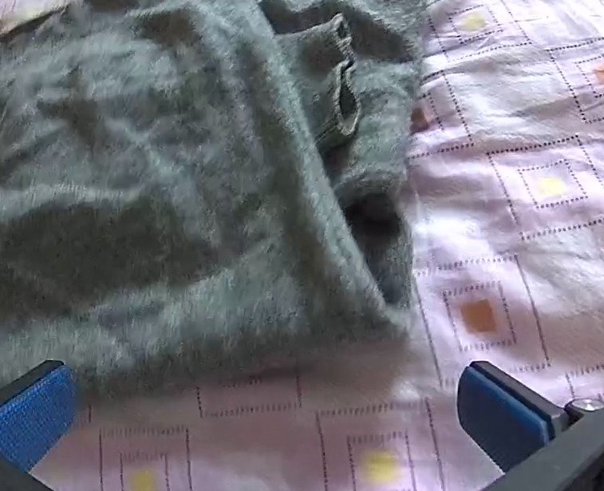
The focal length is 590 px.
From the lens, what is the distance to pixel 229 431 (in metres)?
0.184

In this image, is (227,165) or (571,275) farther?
(227,165)

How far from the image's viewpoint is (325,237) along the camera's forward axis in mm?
184

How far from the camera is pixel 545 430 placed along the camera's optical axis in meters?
0.094

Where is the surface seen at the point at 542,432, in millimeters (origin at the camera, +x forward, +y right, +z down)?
(94, 42, 32)

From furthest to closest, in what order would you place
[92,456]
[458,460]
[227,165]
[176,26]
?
[176,26], [227,165], [92,456], [458,460]

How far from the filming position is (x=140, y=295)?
21.1cm

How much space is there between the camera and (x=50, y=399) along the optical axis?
11.4 centimetres

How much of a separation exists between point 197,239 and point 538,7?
0.173 m

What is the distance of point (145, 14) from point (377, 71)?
12.6cm

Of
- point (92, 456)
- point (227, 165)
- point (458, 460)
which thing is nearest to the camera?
point (458, 460)

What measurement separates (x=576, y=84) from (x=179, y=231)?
0.525 ft

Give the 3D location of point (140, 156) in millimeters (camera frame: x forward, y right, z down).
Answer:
(224, -63, -35)

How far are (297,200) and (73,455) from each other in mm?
119

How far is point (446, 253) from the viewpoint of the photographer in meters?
0.193

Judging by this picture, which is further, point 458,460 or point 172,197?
point 172,197

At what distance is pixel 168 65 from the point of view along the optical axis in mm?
240

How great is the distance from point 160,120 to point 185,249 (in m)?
0.058

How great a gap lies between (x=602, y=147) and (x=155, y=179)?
166 millimetres

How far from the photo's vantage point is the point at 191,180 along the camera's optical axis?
217mm

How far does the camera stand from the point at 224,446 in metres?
0.182

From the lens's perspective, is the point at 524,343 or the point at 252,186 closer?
the point at 524,343

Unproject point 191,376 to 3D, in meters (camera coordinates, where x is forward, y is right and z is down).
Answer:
(0.190, -0.036, 0.043)
